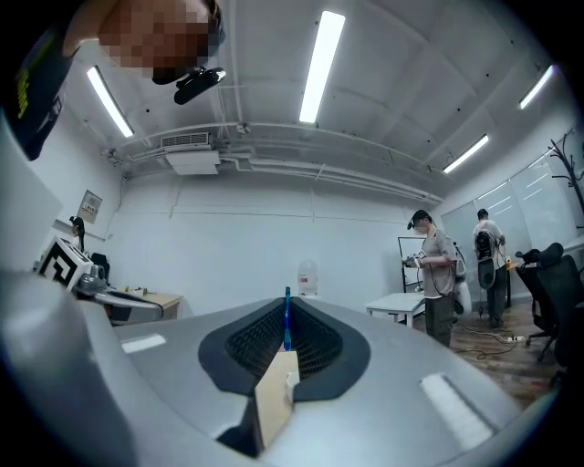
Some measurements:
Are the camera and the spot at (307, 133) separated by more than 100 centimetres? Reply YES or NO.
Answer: YES.
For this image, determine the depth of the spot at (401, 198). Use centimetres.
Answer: 301.5 centimetres.
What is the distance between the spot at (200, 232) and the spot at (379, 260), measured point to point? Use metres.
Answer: 3.210 metres.
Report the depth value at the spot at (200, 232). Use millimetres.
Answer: 2007 millimetres.
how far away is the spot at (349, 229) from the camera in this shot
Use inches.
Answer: 96.1 inches.
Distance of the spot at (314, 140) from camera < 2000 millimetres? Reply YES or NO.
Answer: NO.
